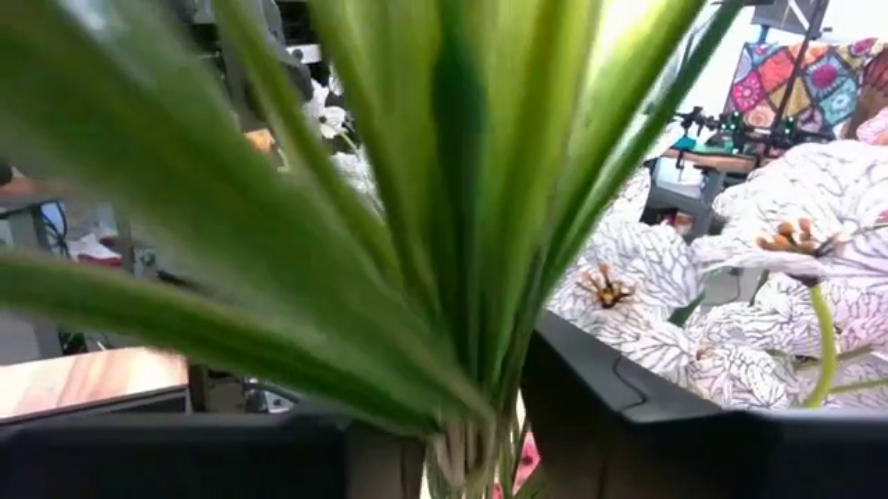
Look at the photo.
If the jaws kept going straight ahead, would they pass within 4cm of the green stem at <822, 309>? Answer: no
